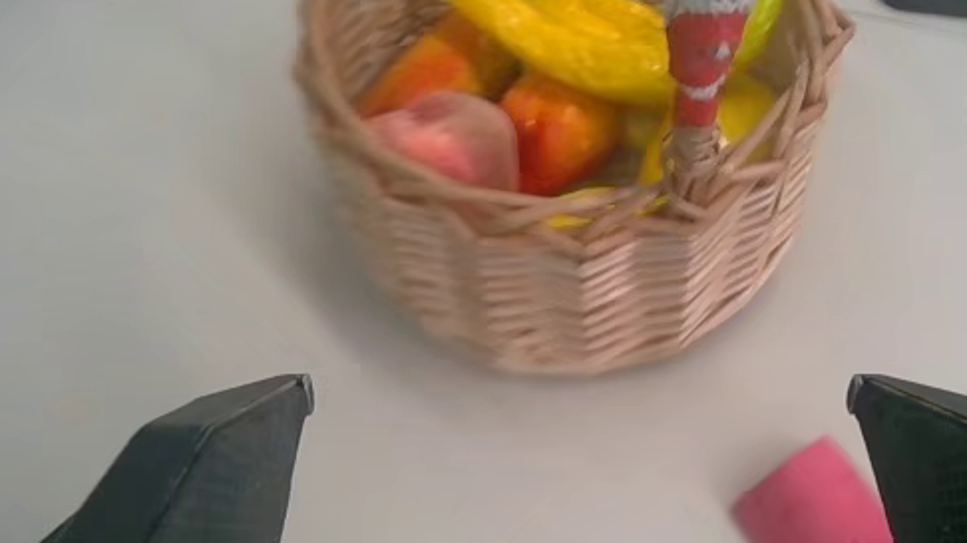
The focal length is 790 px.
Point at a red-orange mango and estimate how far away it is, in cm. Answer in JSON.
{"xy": [554, 124], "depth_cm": 31.4}
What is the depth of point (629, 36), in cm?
31.7
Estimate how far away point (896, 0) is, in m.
0.433
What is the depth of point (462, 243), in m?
0.243
